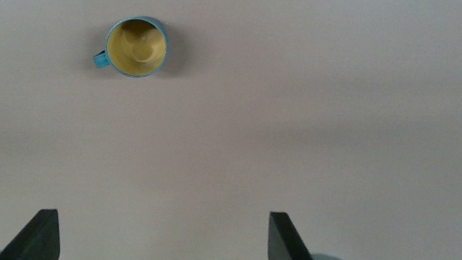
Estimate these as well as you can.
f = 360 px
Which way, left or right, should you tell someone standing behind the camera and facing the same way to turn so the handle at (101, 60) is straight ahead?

left

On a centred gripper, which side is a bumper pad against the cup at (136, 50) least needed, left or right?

right

